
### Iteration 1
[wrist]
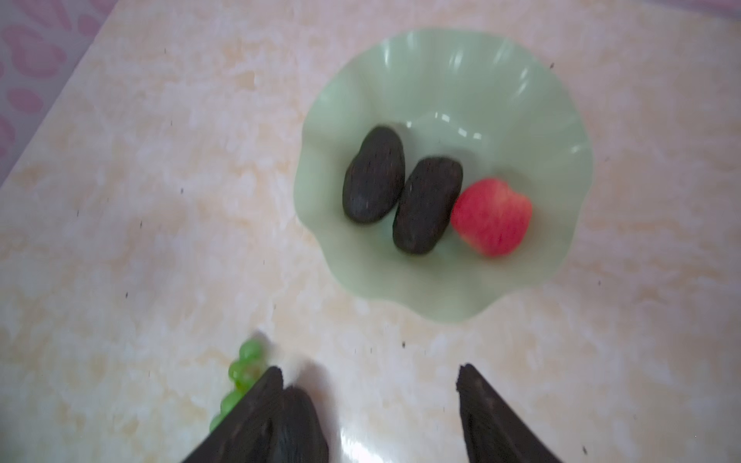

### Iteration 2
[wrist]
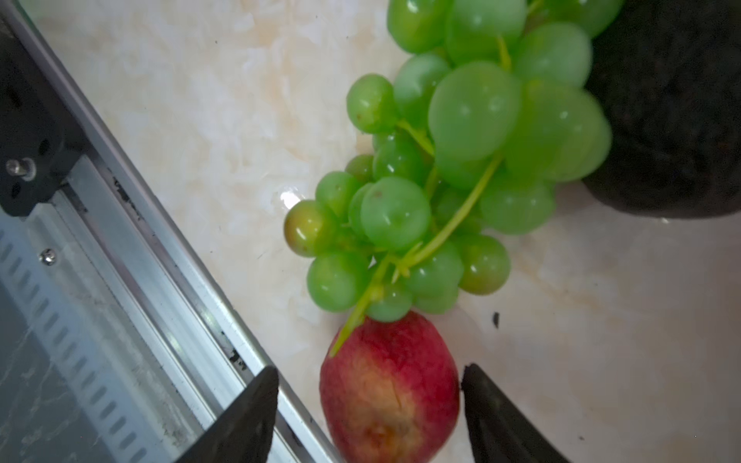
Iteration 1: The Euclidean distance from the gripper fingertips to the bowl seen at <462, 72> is 244 mm.
